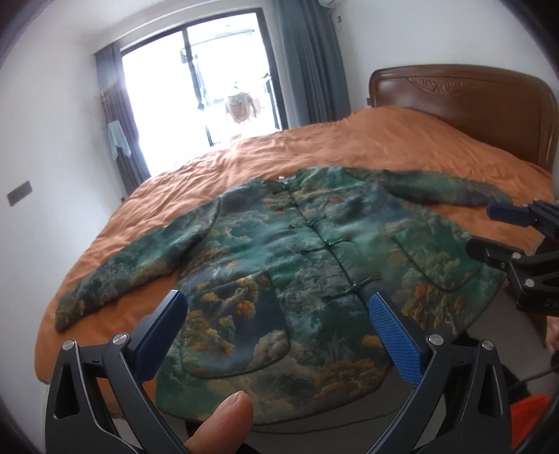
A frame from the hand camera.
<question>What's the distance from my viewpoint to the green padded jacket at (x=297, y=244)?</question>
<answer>33.7 centimeters</answer>
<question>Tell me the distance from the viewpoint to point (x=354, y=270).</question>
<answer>26.7 centimeters</answer>
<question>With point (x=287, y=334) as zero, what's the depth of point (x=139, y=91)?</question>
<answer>166.8 centimeters</answer>
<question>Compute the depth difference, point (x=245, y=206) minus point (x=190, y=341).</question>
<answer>28.6 centimeters</answer>
